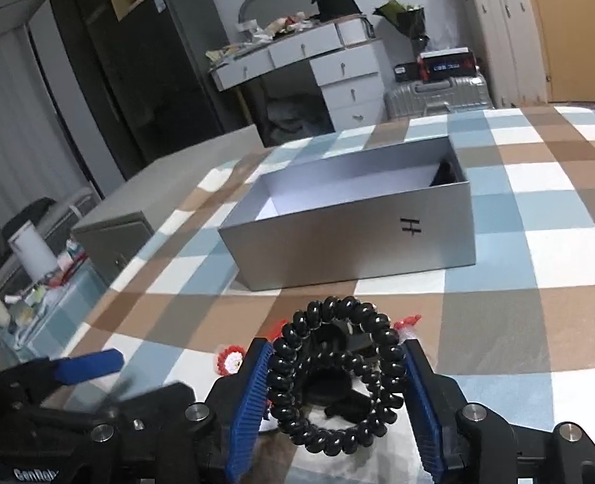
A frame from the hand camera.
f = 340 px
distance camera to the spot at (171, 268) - 39 centimeters
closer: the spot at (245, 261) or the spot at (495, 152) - the spot at (245, 261)
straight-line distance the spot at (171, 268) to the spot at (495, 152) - 41 centimeters
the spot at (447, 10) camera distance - 149 centimeters
